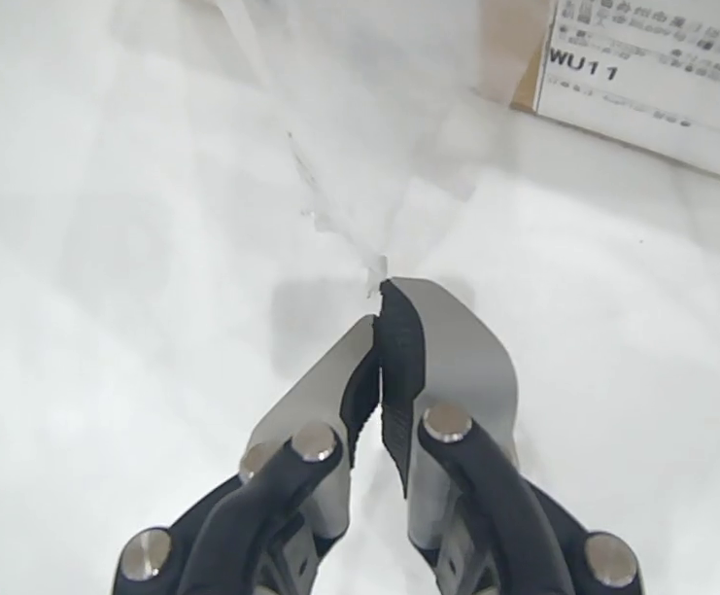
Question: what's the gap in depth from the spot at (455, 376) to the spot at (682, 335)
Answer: approximately 28 millimetres

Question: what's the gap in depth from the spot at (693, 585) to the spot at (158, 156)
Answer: approximately 56 millimetres

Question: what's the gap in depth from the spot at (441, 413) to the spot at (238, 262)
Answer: approximately 80 millimetres

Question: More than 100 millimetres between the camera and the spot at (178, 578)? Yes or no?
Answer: no

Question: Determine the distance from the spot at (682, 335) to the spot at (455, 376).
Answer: approximately 79 millimetres

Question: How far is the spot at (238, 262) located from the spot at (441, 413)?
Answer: approximately 106 millimetres

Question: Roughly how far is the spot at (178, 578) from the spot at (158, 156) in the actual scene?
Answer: approximately 153 millimetres

